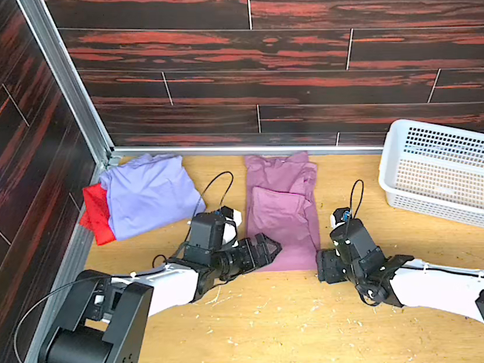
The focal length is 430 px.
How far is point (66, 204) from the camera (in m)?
1.079
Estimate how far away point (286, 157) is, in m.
1.217
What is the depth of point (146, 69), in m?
1.039
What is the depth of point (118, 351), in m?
0.471
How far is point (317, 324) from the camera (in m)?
0.908
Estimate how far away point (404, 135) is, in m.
1.178
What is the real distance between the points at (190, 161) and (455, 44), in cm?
74.8
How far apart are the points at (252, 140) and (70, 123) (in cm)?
47.9
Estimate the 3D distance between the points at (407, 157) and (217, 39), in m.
0.601
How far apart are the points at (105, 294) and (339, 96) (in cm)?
78.4
